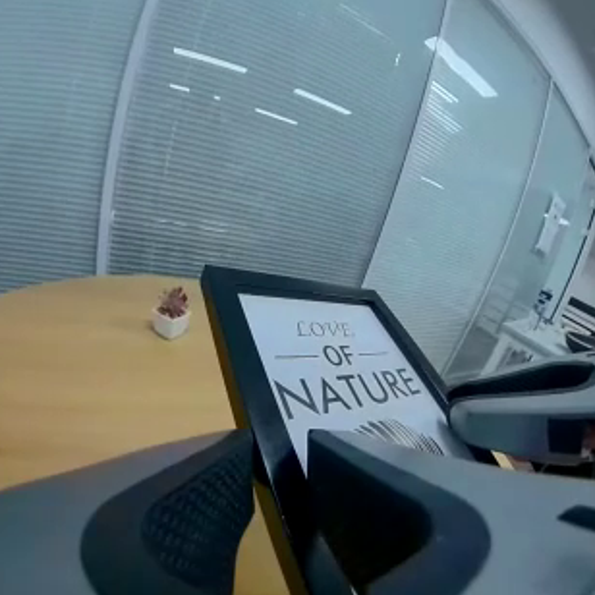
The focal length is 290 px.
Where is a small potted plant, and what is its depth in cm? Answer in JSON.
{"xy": [172, 315], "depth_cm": 49.9}
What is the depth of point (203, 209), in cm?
100.2
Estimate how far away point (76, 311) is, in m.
0.494
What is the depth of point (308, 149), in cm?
104.0
